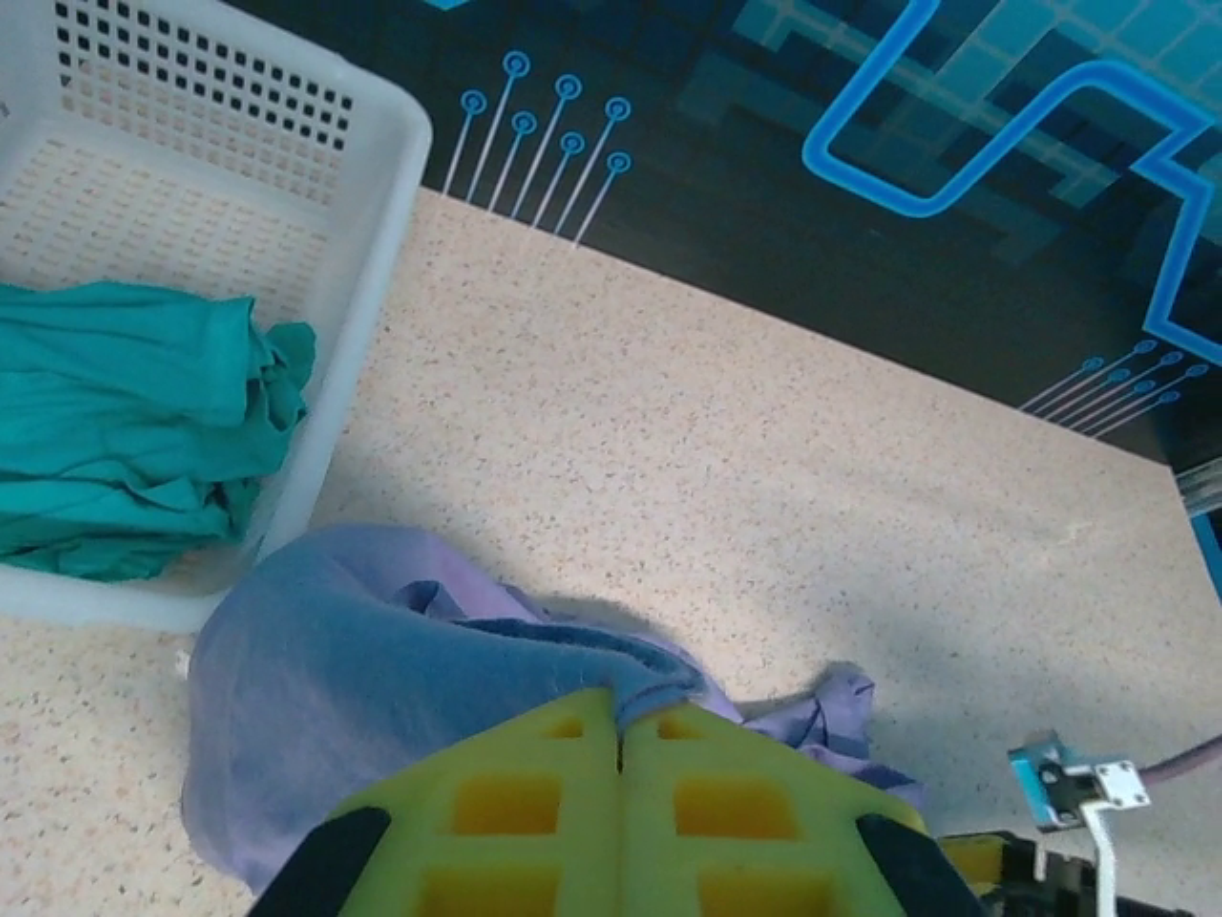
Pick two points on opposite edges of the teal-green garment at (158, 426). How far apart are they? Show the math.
Actual size ≈ 13.8 cm
Edge pixels: (158, 287), (158, 574)
Size in pixels = 574 − 287 = 287 px
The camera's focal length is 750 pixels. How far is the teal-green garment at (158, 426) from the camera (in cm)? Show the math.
Depth = focal length × actual size ÷ size in pixels = 750 × 13.8 ÷ 287 = 36.1 cm
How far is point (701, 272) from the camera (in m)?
0.632
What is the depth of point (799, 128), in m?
0.513
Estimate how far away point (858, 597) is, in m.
0.564
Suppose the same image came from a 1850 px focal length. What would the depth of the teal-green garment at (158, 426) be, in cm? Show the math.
Depth = focal length × actual size ÷ size in pixels = 1850 × 13.8 ÷ 287 = 89.0 cm
